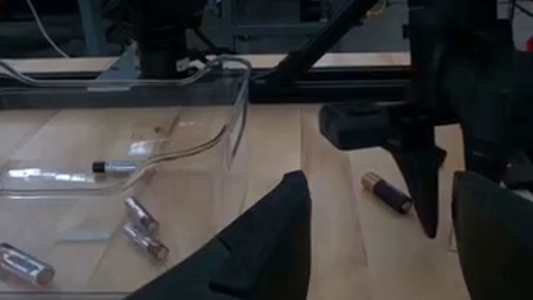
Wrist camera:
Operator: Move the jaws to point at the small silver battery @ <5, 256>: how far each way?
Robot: 23.3 centimeters to the left, 15.1 centimeters down
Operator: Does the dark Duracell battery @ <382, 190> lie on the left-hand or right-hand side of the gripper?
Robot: right
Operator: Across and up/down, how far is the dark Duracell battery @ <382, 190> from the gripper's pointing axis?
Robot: 3.2 centimeters to the right, 14.2 centimeters down
